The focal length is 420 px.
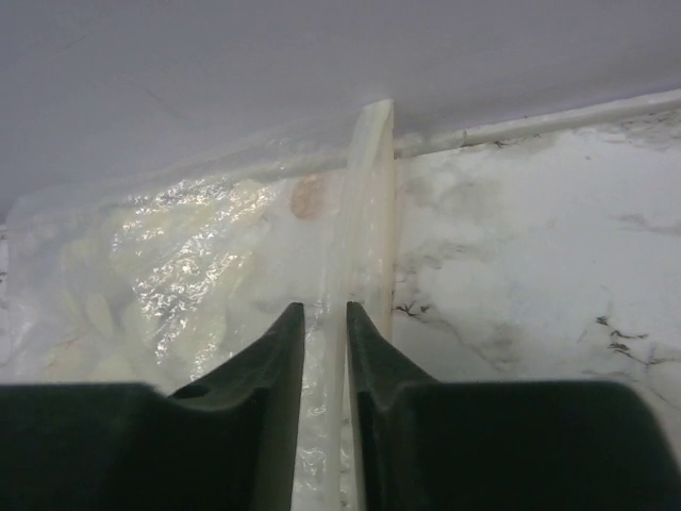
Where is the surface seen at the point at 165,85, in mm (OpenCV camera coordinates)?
(-85, -82, 197)

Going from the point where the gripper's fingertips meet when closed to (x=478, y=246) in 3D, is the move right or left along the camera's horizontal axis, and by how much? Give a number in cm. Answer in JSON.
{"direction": "right", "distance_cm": 6.3}

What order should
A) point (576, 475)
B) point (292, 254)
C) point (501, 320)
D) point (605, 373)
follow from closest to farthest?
point (576, 475) < point (605, 373) < point (501, 320) < point (292, 254)

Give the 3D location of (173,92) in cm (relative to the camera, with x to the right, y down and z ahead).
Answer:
(-8.2, -8.0, 20.1)

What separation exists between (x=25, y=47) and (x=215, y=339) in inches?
6.36

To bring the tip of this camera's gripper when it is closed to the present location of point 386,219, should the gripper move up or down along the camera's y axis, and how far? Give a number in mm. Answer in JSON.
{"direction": "up", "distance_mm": 38}

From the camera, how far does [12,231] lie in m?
0.390

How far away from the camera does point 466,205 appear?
0.604 ft

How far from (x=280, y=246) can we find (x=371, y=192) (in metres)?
0.060

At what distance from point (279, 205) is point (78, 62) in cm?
11.4

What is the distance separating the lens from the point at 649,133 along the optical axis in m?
0.156

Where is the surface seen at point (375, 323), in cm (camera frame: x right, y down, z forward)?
(1.4, 2.9, 18.8)

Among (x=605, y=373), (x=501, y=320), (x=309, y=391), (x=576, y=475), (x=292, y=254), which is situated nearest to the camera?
(x=576, y=475)

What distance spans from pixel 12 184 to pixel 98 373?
17.8 cm

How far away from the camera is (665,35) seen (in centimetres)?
14.3

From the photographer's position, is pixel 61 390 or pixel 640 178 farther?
pixel 640 178

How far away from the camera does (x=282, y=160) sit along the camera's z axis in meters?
0.243

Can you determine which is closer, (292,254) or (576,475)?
(576,475)

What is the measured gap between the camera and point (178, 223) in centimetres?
27.7

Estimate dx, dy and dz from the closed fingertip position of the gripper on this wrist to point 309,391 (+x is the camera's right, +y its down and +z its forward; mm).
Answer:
(-10, 43, 48)

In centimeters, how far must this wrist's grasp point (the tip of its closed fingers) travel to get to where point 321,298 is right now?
5.8

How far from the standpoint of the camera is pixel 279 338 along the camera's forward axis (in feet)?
0.353

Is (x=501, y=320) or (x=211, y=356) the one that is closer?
(x=501, y=320)

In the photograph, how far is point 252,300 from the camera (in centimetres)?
22.8

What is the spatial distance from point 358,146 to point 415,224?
0.051 metres

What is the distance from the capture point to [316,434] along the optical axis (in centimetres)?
18.9

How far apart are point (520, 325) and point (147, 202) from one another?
26.1cm
